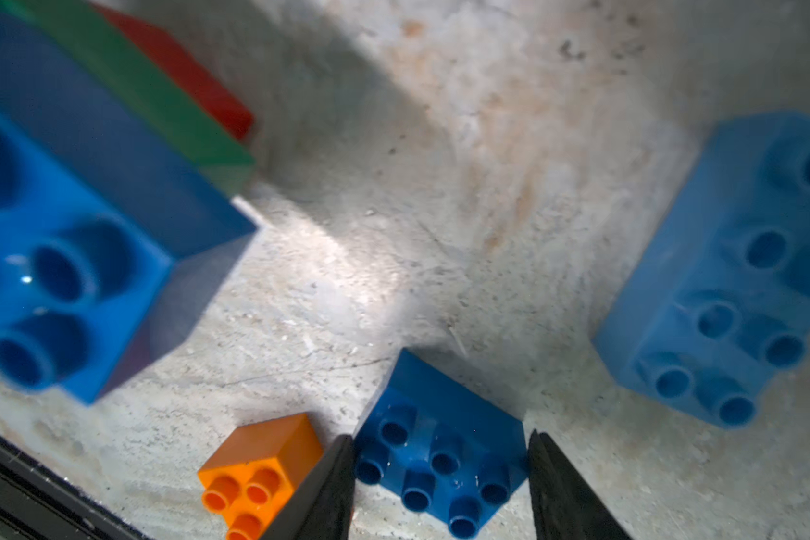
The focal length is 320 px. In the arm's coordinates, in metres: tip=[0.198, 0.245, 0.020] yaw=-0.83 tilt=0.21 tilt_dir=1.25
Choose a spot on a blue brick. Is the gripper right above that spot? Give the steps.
Blue brick: at (439, 462)
Going straight down, the gripper lands at: (434, 452)
Gap right in the image ≈ 0.002 m
Gap up in the image ≈ 0.001 m
Image right, in the arm's axes = (cos(yaw), sin(yaw)) = (cos(-0.83), sin(-0.83)) = (0.675, -0.738)
Image up, in the arm's axes = (-sin(yaw), cos(yaw)) = (0.738, 0.675)
Move = gap right · image right + gap up · image up = 0.002 · (0.675, -0.738) + 0.001 · (0.738, 0.675) = (0.002, -0.001) m
Target = tip + move = (0.198, 0.245) + (0.002, -0.001) = (0.200, 0.244) m
Length of the move = √(0.002² + (-0.001)²) = 0.002 m
Lined up (within 0.02 m)? 0.002 < 0.02, so yes
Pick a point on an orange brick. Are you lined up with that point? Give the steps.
Orange brick: at (259, 470)
Going straight down, the gripper lands at: (434, 452)
Gap right in the image ≈ -0.056 m
Gap up in the image ≈ -0.012 m
Image right, in the arm's axes = (cos(yaw), sin(yaw)) = (cos(-0.83), sin(-0.83)) = (0.675, -0.738)
Image up, in the arm's axes = (-sin(yaw), cos(yaw)) = (0.738, 0.675)
Move = gap right · image right + gap up · image up = -0.056 · (0.675, -0.738) + (-0.012) · (0.738, 0.675) = (-0.047, 0.033) m
Target = tip + move = (0.198, 0.245) + (-0.047, 0.033) = (0.151, 0.278) m
Length of the move = √((-0.047)² + 0.033²) = 0.057 m
Lined up (within 0.02 m)? 0.057 ≥ 0.02, so no
